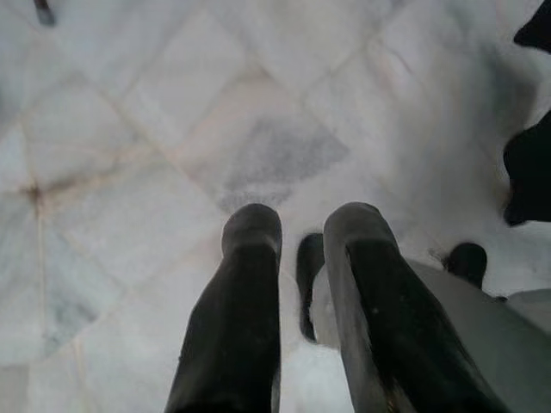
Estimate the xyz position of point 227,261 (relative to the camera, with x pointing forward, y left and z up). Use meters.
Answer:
(0.079, 0.011, -0.012)

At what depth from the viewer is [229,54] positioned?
2.063 ft

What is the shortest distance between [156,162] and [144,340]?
1.050 ft

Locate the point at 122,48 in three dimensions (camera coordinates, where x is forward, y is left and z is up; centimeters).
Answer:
(62.7, 28.6, 30.0)

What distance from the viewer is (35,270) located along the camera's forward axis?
0.612 meters

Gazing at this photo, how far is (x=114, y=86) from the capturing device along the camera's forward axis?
62.4cm

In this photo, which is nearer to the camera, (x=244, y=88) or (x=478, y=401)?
(x=478, y=401)

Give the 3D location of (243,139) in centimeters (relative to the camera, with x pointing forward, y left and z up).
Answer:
(62.4, 6.2, 12.9)

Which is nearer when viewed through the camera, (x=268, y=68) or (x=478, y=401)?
(x=478, y=401)

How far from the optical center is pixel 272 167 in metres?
0.623

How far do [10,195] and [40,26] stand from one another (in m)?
0.317

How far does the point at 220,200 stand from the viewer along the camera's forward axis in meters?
0.620

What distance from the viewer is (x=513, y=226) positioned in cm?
62.6

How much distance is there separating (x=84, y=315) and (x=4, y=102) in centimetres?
41.6

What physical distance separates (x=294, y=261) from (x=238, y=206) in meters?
0.140

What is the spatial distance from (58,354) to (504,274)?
2.684 feet

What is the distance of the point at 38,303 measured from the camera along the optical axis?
0.610 meters

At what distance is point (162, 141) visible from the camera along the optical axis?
622 millimetres

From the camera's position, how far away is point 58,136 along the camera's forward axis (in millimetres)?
621

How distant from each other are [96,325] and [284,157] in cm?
45.2

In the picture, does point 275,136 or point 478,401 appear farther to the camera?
point 275,136
